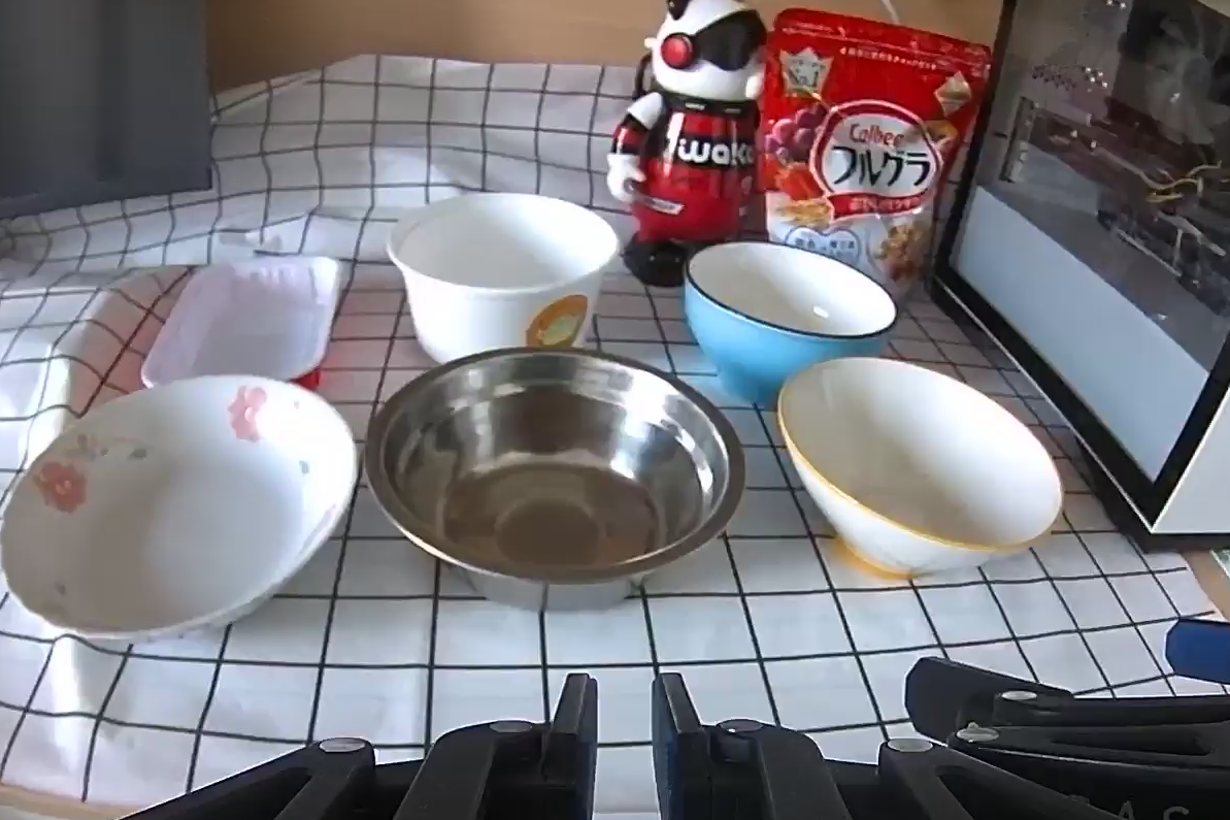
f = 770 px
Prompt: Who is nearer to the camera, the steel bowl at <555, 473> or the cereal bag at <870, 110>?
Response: steel bowl

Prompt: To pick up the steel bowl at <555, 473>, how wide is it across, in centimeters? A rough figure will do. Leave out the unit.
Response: 16

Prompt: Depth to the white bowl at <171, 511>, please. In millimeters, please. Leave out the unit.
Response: 360

